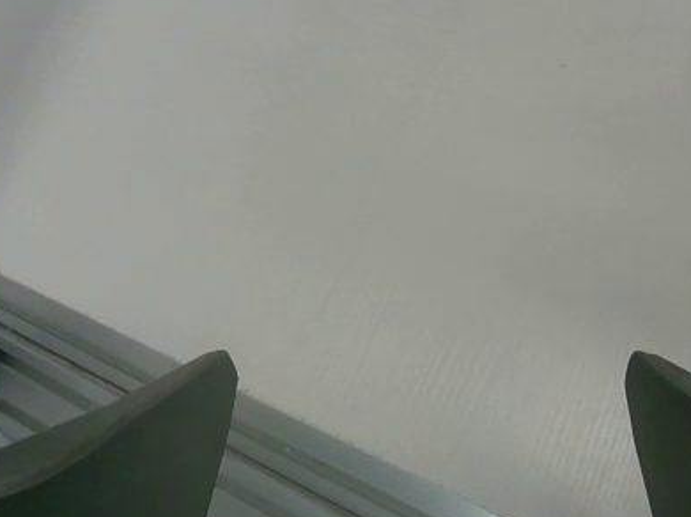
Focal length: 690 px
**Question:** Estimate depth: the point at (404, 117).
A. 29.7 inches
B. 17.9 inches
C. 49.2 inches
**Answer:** B

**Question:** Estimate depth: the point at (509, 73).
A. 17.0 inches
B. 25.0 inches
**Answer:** A

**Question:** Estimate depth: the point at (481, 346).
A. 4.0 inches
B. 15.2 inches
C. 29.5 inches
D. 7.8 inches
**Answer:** B

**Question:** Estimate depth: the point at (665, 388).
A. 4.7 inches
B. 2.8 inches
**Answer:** A

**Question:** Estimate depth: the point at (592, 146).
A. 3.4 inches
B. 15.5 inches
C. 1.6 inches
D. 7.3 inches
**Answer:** B

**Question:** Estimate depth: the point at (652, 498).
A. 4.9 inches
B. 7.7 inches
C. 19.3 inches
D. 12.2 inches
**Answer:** A

